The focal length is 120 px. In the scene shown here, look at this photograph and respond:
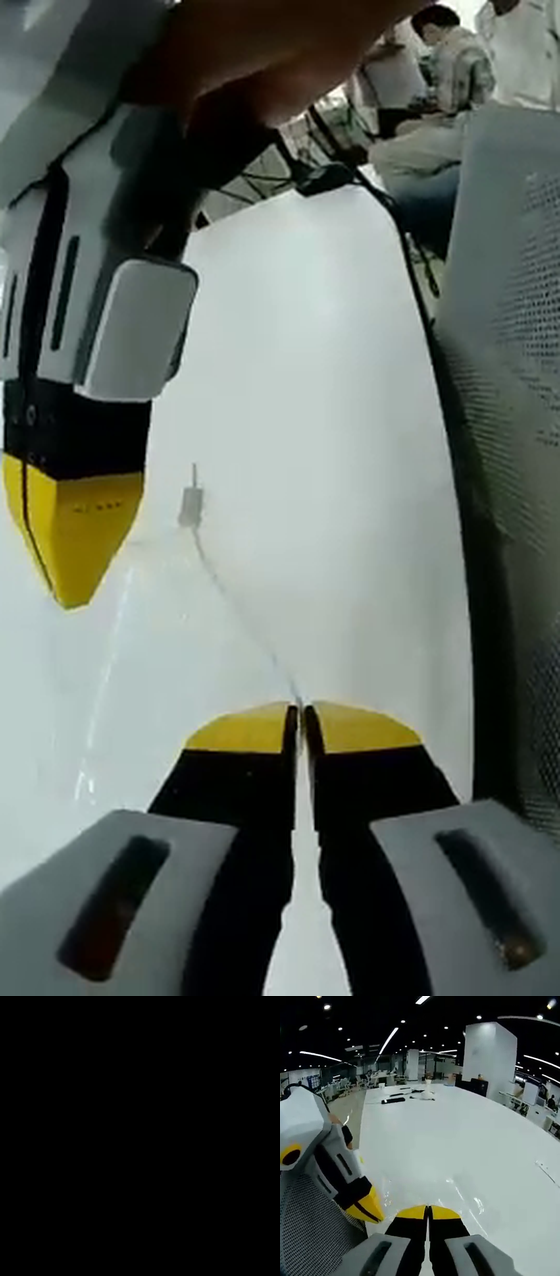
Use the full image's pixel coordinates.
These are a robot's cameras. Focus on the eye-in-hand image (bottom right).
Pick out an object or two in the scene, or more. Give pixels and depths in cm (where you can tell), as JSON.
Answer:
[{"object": "long table", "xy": [490, 1142], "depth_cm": 42.6}, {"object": "glossy bag film", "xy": [458, 1194]}]

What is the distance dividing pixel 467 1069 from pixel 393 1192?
3187 mm

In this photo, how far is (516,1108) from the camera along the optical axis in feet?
9.570

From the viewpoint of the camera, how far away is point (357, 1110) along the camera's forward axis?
287.0cm

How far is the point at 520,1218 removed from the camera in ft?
0.531

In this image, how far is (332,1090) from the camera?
4025 millimetres

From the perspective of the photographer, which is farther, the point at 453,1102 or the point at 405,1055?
the point at 405,1055

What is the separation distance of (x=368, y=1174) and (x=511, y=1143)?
54.9 centimetres

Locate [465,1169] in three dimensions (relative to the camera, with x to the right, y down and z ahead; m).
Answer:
(0.124, 0.091, 0.309)

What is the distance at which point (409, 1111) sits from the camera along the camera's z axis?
25.99 inches

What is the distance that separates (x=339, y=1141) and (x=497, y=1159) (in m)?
0.415

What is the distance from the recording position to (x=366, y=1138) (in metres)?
0.429

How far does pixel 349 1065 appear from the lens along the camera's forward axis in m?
4.813

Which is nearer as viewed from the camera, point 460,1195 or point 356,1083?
point 460,1195

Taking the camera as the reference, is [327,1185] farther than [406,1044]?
No

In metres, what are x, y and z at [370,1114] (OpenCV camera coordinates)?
(-0.276, -0.123, 0.635)

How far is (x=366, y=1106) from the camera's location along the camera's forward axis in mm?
771

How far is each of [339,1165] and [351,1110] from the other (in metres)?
3.382
